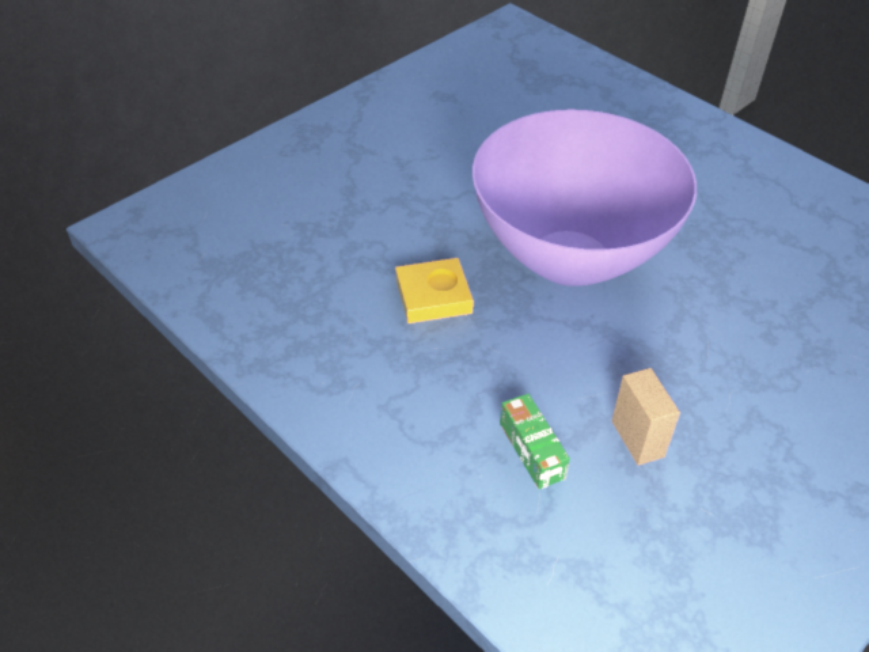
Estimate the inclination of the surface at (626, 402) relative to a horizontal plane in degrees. 90
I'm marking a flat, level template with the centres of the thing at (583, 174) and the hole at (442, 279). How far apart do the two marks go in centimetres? 15
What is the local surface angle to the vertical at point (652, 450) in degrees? 0
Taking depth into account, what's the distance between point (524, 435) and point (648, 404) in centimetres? 11
